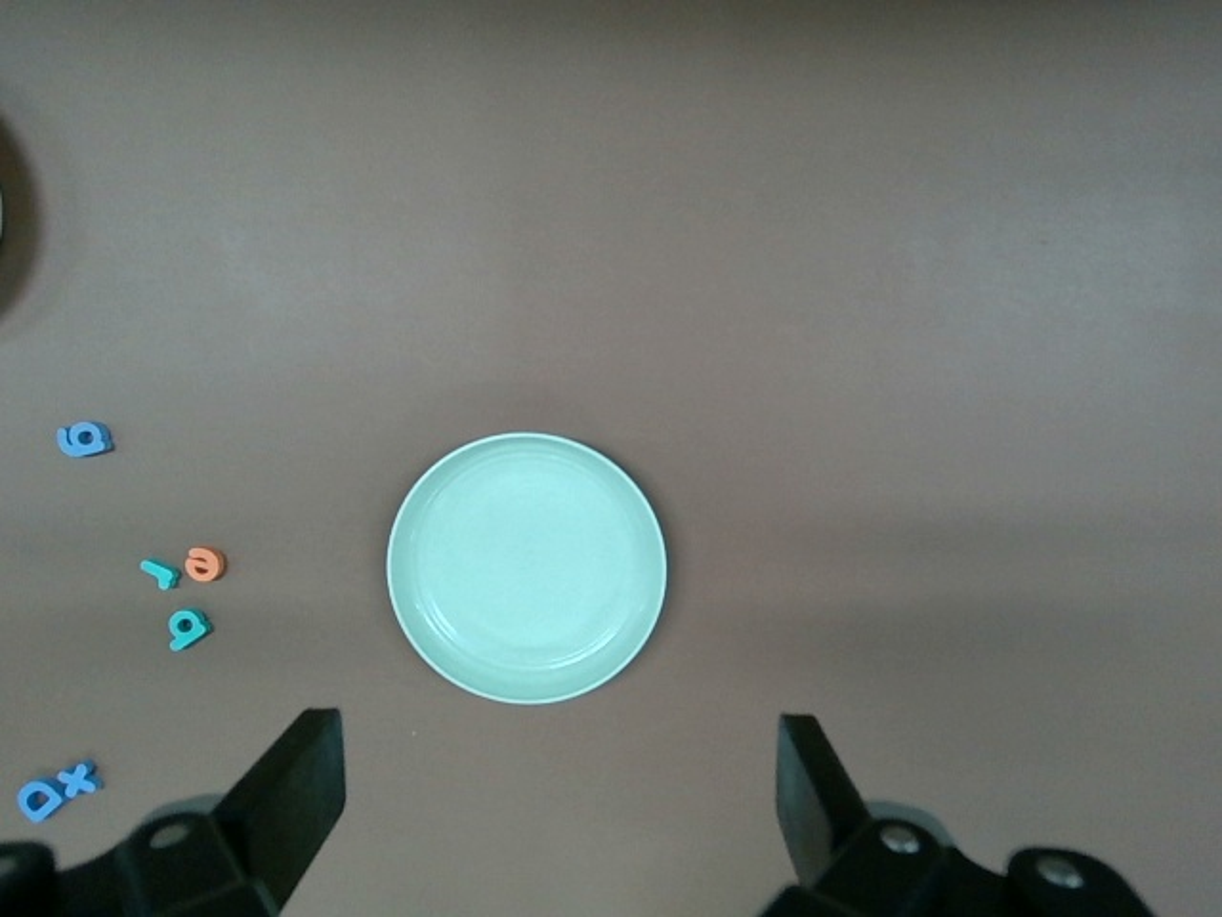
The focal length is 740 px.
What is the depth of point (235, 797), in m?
0.12
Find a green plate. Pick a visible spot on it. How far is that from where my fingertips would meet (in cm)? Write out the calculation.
Where the fingertips would meet: pixel (567, 730), depth ≈ 16.4 cm
Green plate: pixel (527, 553), depth ≈ 54.5 cm
Ahead = object depth − fingertip depth = 54.5 − 16.4 = 38.1 cm
Right of the fingertips ≈ -5.4 cm
Down from the fingertips ≈ 0.8 cm
Total distance = √(ahead² + right² + down²) = √(38.1² + (-5.4)² + 0.8²) = 38.5 cm
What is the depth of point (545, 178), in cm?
51.8
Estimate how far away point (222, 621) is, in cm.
56.1
